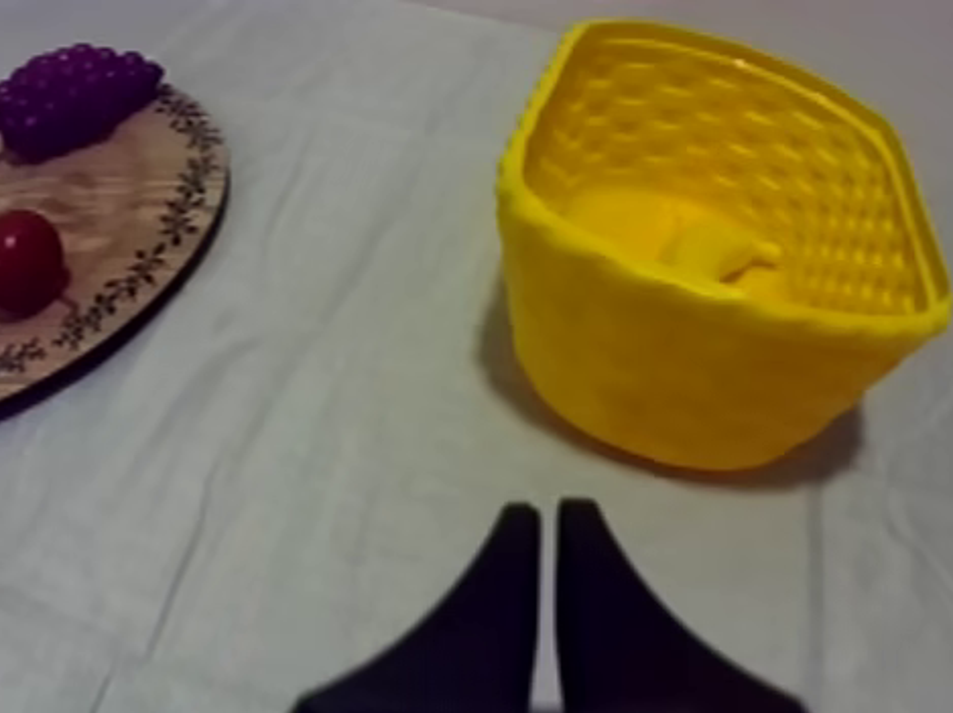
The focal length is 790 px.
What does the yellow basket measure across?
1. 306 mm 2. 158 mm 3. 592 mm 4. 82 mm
2.
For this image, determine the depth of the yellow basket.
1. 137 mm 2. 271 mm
2.
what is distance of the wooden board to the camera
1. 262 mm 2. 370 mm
2.
